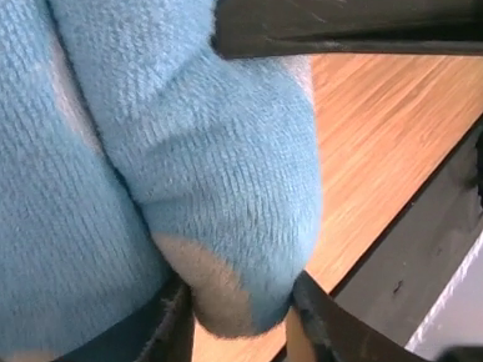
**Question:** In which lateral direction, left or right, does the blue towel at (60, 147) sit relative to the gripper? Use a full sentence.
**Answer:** For alignment with the blue towel, the direction of travel is left.

